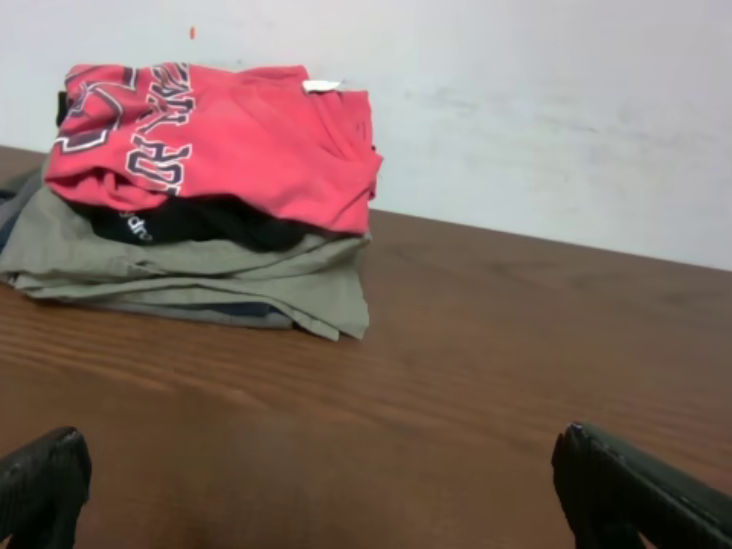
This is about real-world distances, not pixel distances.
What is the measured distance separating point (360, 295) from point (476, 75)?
11.88 inches

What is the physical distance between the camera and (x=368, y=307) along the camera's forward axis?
445mm

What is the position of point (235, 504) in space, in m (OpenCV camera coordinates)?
(-0.070, 0.123, 0.259)

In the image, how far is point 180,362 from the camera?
33.7 centimetres

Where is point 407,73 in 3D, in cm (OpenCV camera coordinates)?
(4.6, -22.4, 55.8)

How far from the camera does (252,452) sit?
0.946ft

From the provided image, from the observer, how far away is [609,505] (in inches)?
3.28

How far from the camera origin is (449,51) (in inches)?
21.52

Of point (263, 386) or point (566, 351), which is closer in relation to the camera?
point (263, 386)

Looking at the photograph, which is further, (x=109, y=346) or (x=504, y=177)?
(x=504, y=177)

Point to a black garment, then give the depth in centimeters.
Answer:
(199,226), 35.9 centimeters

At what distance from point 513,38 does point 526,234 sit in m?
0.237

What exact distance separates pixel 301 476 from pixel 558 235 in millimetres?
501

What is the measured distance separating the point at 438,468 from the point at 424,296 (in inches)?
7.72

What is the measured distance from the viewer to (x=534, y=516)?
0.295 metres

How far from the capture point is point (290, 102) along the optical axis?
396 mm

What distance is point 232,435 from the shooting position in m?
0.296
